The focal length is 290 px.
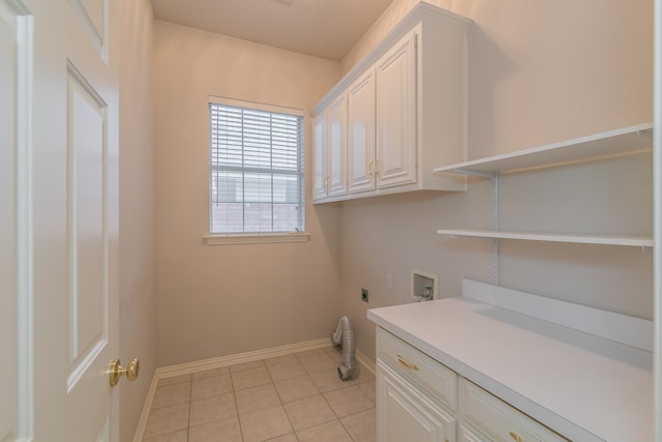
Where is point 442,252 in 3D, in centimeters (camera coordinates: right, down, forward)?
(69, 19, 183)

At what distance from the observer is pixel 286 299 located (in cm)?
289

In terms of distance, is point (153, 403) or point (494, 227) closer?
point (494, 227)

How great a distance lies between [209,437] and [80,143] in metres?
1.90

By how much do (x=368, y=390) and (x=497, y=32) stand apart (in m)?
2.43

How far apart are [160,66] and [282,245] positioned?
1836 millimetres

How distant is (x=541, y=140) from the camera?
129cm

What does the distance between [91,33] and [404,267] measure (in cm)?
200

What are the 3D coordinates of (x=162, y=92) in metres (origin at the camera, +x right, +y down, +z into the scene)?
(-1.40, -1.07, 2.45)

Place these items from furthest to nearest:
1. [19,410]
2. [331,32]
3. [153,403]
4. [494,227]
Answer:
[331,32]
[153,403]
[494,227]
[19,410]

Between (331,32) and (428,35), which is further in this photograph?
(331,32)

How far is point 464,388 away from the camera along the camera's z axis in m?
0.95

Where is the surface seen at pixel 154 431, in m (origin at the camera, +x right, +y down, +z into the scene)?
(-1.11, 1.32, 1.85)

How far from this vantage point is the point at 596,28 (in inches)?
43.2

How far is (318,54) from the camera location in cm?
294

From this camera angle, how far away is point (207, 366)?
260 centimetres

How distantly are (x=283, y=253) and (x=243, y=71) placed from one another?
1.72 m

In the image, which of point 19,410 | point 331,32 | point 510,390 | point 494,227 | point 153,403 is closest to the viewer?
point 19,410

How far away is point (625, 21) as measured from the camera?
102cm

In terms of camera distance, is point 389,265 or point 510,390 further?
point 389,265

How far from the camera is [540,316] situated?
1.28 metres

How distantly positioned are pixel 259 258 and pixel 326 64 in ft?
6.80

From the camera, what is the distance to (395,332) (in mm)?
1261
